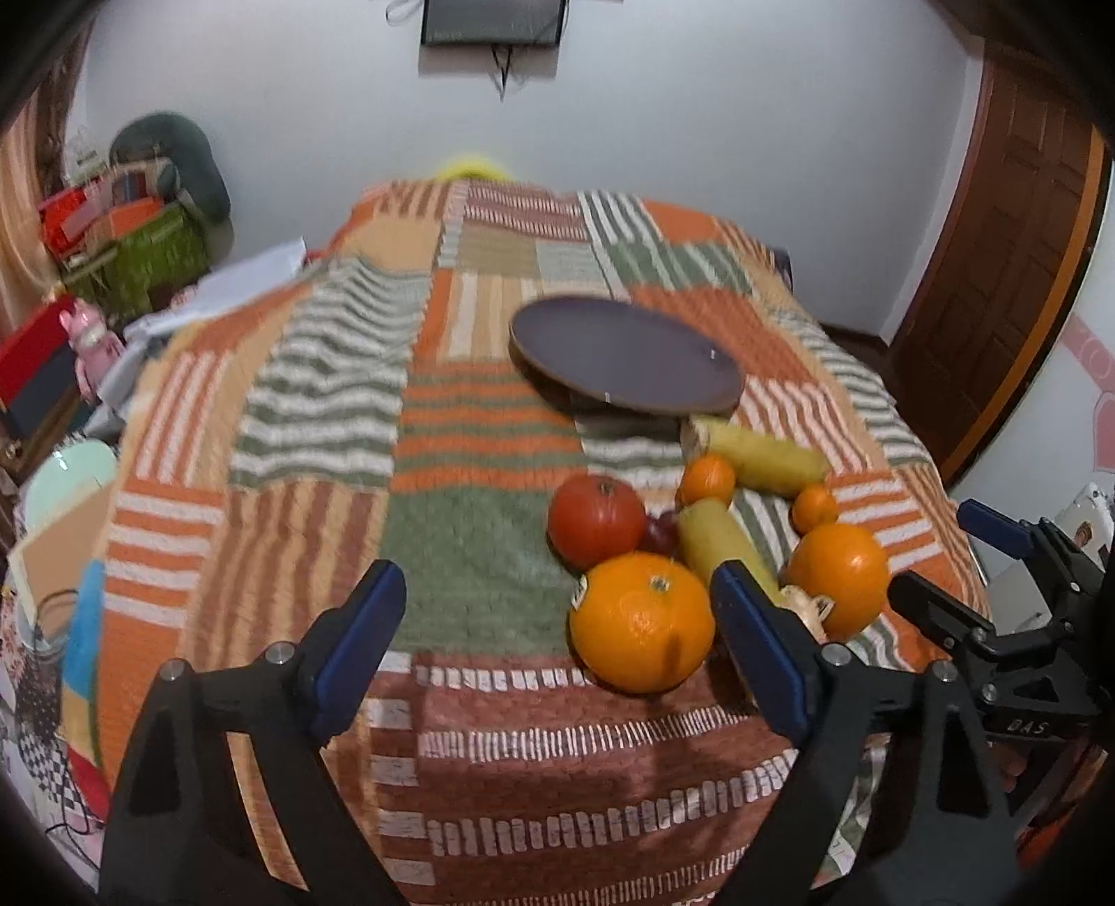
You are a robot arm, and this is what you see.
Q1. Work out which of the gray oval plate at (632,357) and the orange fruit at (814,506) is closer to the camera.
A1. orange fruit

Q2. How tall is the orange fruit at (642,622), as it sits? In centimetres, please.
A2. 4.0

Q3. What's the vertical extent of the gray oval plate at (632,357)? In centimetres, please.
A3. 1.9

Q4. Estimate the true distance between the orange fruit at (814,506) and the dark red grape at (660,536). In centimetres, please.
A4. 11.6

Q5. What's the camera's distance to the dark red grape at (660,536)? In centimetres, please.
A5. 22.0

